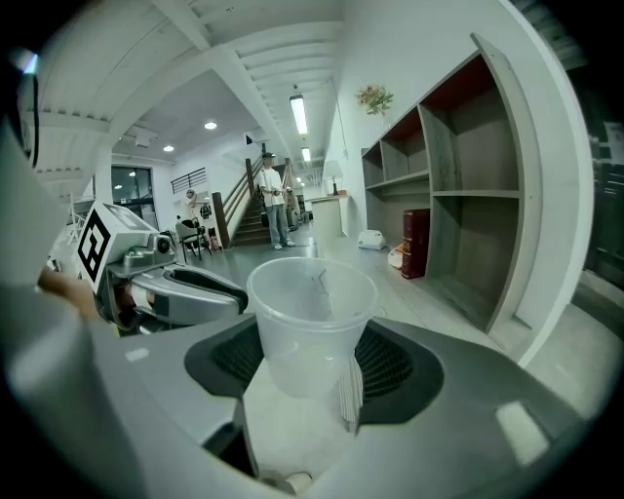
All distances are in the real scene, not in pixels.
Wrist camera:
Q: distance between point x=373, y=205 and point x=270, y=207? Approx. 1.74m
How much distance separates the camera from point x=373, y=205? Approx. 0.96m
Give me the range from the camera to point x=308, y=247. Approx. 2.55m
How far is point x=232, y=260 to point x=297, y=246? Approx. 1.17m
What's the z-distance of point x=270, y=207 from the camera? Approx. 2.27m
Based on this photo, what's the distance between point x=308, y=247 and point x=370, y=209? Approx. 1.68m
